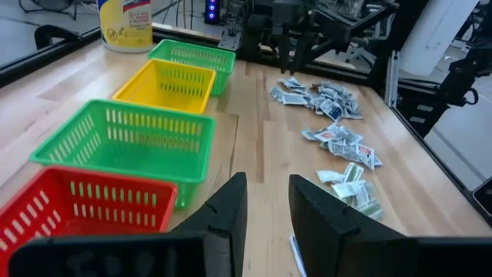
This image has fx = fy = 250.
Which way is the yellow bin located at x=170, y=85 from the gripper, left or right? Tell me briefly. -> That's left.
